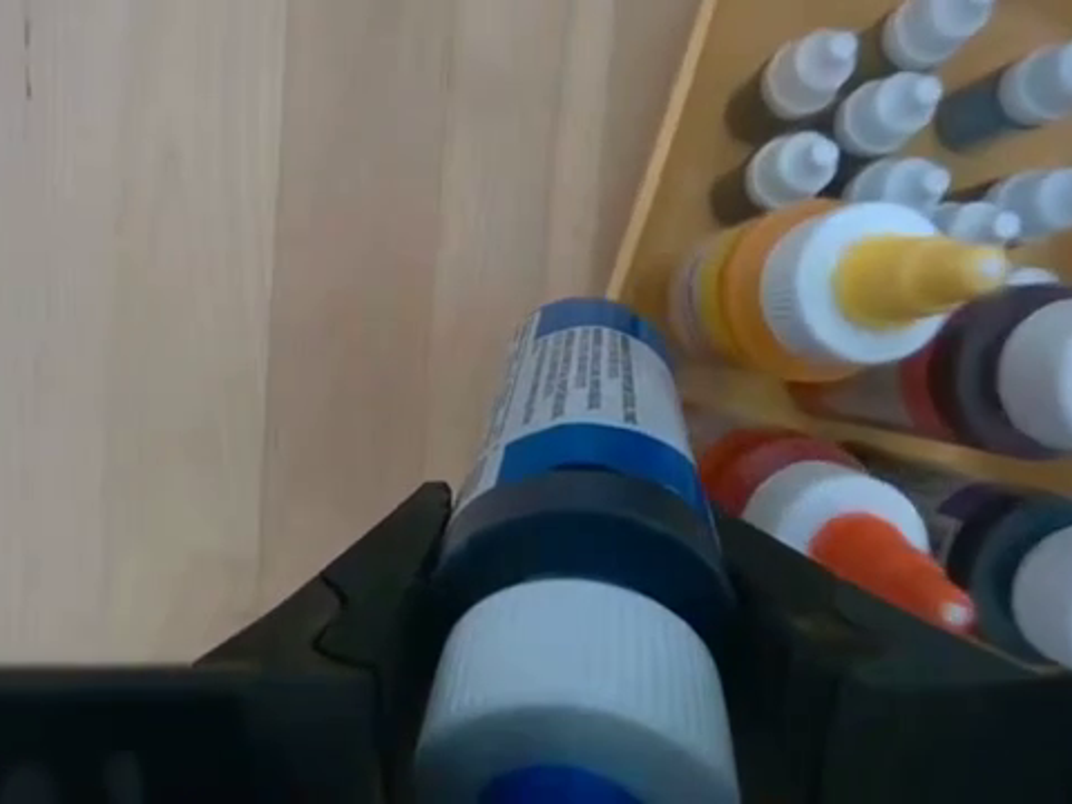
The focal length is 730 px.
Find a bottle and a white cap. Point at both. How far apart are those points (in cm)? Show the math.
Bottle: at (1061, 77), depth ≈ 17.6 cm
White cap: at (575, 680), depth ≈ 5.7 cm
Offset across the image ≈ 17.1 cm
Depth offset = 17.6 - 5.7 = 11.9 cm
Total distance = √(offset across the image² + depth offset²) = √(17.1² + 11.9²) = 20.8 cm
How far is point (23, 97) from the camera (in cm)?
20.7
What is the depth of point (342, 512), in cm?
21.6
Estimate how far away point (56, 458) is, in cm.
21.4
